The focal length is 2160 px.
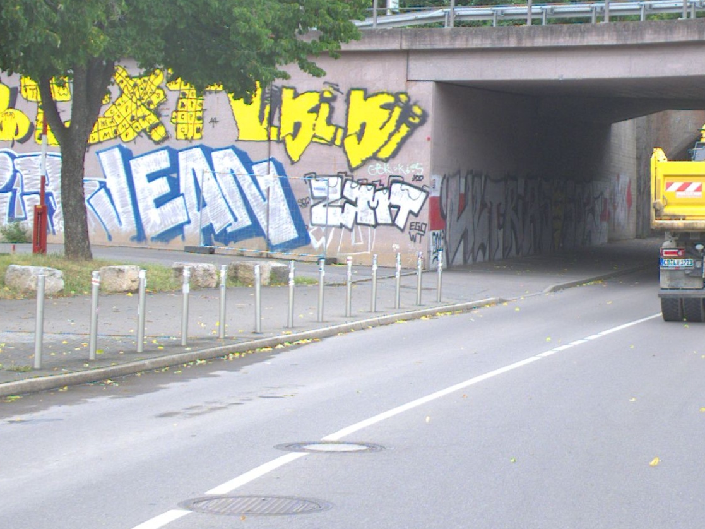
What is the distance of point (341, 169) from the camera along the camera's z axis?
170 ft

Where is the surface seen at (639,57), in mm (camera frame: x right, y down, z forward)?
(6323, -4530, 47409)

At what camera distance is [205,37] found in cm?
3903

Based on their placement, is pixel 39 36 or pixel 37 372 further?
pixel 39 36

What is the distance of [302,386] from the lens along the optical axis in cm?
2083

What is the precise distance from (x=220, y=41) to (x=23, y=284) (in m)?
7.20

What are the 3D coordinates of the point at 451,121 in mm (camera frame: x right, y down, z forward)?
(2320, -3319, 50586)

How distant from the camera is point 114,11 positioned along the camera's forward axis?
32.4m

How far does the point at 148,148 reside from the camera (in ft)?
178

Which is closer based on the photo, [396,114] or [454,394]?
[454,394]

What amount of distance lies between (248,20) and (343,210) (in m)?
15.6

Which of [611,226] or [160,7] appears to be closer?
[160,7]

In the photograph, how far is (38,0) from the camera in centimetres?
2997

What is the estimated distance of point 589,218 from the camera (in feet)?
228

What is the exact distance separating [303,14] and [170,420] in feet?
71.3

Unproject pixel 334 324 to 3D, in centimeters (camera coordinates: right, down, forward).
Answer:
(-25, 83, 3053)

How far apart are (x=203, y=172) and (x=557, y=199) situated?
46.5 feet

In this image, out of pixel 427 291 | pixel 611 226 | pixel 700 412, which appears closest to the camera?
pixel 700 412

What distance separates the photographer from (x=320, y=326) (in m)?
30.0

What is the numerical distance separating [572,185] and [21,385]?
4821 centimetres

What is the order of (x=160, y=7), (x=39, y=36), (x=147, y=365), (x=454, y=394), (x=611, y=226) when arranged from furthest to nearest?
(x=611, y=226) > (x=160, y=7) > (x=39, y=36) > (x=147, y=365) > (x=454, y=394)

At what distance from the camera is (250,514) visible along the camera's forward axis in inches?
456

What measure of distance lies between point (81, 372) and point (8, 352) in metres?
2.74
